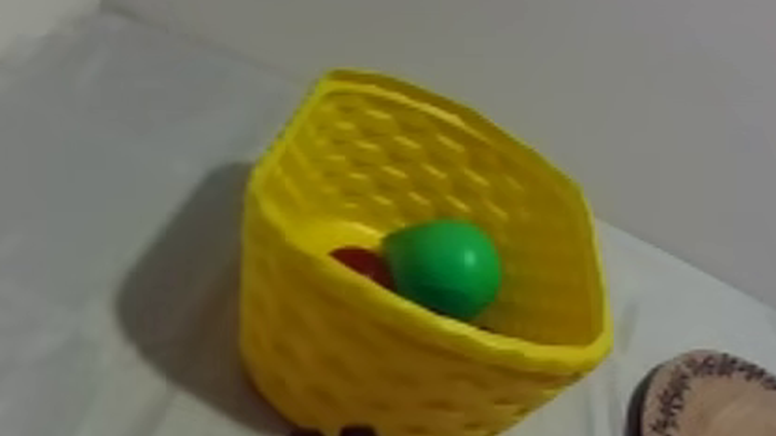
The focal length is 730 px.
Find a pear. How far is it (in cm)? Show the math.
Position in the image: (444, 265)
Endpoints: (385, 239), (501, 286)
Size in the image = √((501 - 385)² + (286 - 239)²) = 125 px
True size ≈ 7.8 cm
Distance from the camera = focal length × true size / size in the image = 730 × 7.8 / 125 = 45.6 cm
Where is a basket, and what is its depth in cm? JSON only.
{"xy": [379, 364], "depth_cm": 29.4}
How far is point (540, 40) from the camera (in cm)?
59.6
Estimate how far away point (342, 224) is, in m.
0.48
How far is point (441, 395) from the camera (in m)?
0.30
